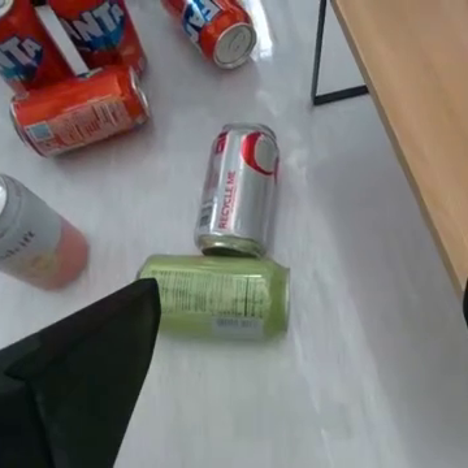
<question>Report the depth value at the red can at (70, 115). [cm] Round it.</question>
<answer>40 centimeters or so.</answer>
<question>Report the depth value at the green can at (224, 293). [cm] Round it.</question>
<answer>32 centimeters or so.</answer>
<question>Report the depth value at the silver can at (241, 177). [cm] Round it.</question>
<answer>36 centimeters or so.</answer>
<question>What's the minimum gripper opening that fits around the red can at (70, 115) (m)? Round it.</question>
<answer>I'd estimate 0.06 meters.</answer>
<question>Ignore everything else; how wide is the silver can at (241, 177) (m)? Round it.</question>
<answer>Probably around 0.06 meters.</answer>
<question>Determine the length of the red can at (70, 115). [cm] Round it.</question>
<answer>I make the red can at (70, 115) about 12 centimeters.</answer>
